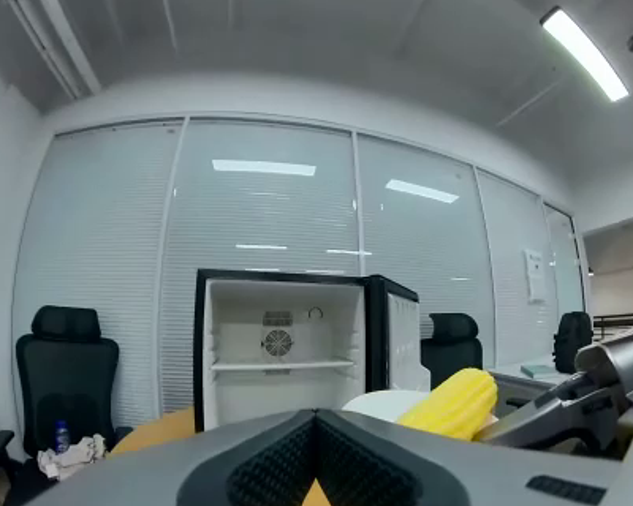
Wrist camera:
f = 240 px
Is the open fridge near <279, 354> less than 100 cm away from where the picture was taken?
Yes
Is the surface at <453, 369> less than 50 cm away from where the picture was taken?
No
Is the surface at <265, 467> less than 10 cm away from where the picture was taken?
Yes
